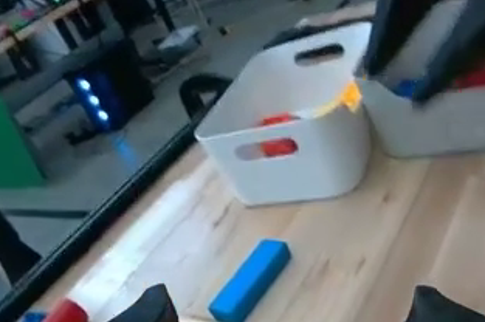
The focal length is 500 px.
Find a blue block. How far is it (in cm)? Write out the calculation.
Position in the image: (264, 263)
Endpoints: (220, 321), (279, 242)
Apparent size = √((279 − 220)² + (321 − 242)²) = 99 px
Real size ≈ 7.7 cm
Distance from the camera = focal length × real size ÷ apparent size = 500 × 7.7 ÷ 99 = 38.9 cm
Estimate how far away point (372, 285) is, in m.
0.339
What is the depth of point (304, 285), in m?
0.366
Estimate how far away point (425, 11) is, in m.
0.301
